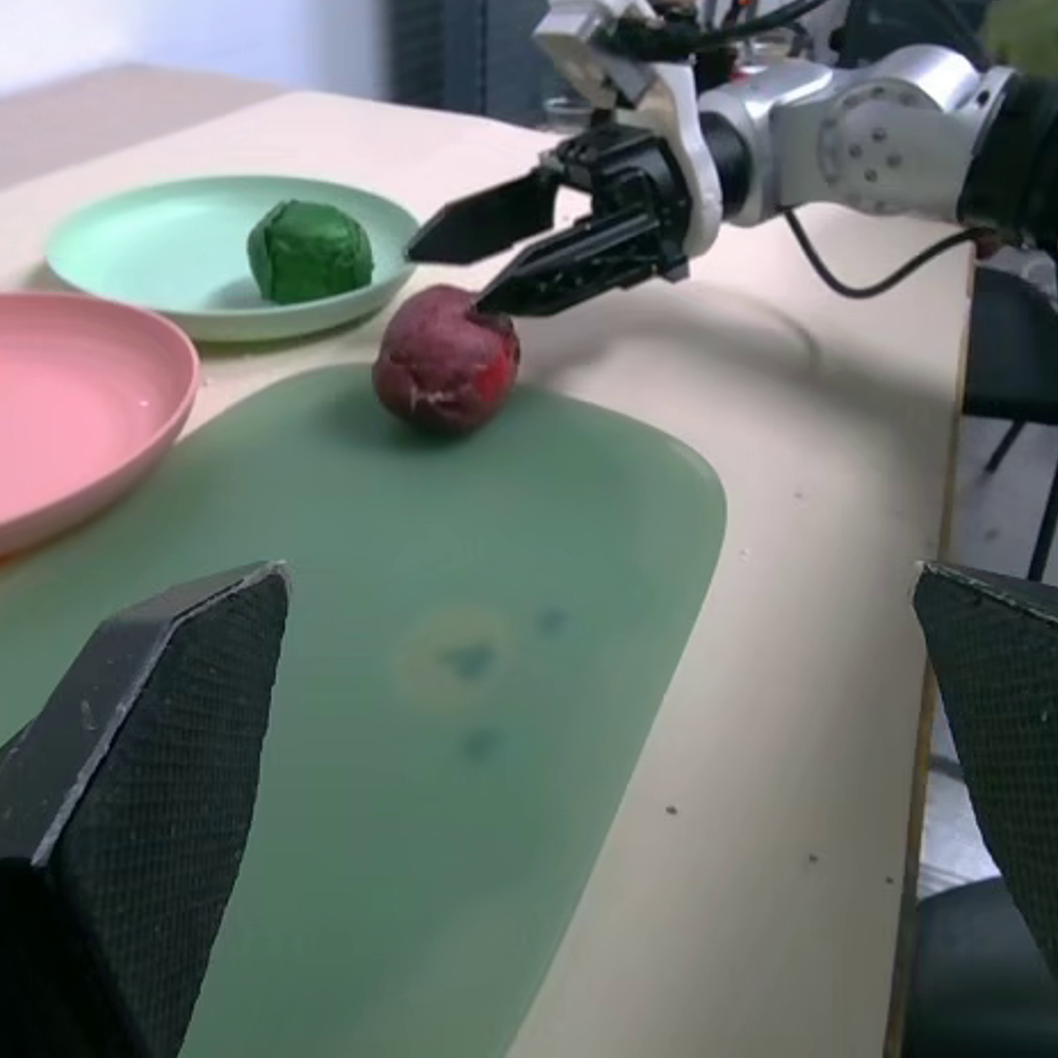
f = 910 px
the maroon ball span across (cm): 5.2
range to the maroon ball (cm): 33.3
